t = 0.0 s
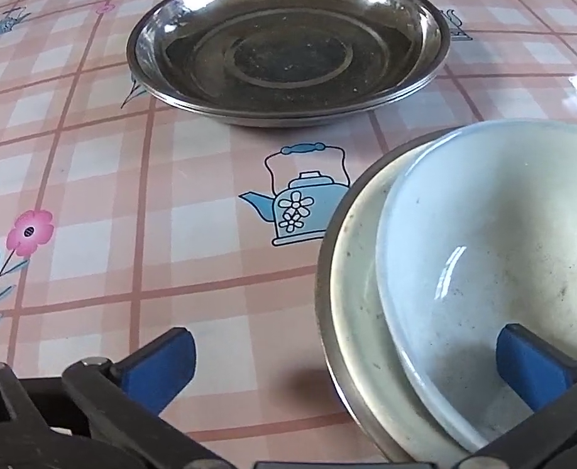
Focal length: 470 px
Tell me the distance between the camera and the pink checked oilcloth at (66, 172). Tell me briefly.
Close to 249 mm.
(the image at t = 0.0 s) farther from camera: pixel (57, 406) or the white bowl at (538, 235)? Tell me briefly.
Looks like the white bowl at (538, 235).
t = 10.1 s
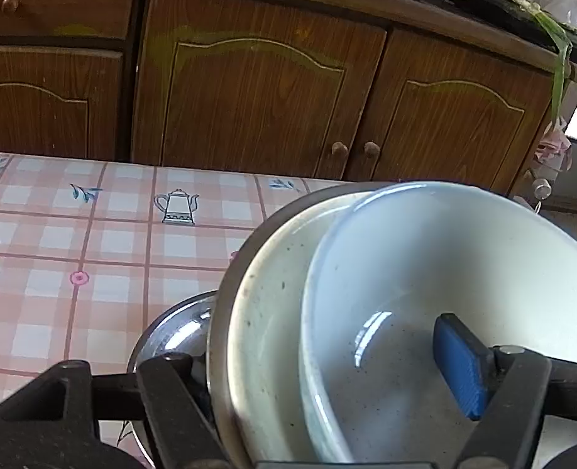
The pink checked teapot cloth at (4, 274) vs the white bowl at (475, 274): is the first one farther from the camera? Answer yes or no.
yes
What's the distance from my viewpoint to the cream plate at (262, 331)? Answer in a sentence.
Its depth is about 92 mm.
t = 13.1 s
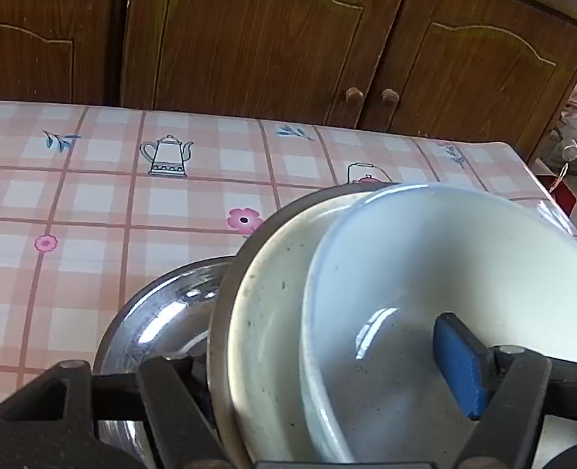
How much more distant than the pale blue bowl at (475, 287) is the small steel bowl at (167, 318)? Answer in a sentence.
The small steel bowl at (167, 318) sits 126 mm further back.
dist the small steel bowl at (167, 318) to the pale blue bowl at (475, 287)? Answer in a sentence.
My estimate is 190 mm.
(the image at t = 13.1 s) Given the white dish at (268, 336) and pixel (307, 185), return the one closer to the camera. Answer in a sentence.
That would be the white dish at (268, 336).
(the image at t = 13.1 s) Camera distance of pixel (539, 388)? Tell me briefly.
Around 78 mm.
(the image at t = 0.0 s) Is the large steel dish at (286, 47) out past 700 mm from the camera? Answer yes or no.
no
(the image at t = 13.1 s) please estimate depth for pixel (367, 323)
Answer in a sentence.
The camera is 137 mm from pixel (367, 323).
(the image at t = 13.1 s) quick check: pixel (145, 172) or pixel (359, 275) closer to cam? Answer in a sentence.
That's pixel (359, 275).
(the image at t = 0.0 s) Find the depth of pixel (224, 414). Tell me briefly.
Roughly 165 mm from the viewpoint.
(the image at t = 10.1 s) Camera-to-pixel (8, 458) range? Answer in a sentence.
Its depth is about 60 mm.
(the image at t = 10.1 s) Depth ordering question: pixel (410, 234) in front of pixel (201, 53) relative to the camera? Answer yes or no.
yes
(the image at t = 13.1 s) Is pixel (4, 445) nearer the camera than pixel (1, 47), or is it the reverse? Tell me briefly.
Pixel (4, 445), it seems.
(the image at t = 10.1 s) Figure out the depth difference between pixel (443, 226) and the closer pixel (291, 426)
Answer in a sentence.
Pixel (443, 226) sits 59 mm further back.
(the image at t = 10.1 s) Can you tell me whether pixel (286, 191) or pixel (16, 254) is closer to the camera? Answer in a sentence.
Pixel (16, 254) is closer to the camera.
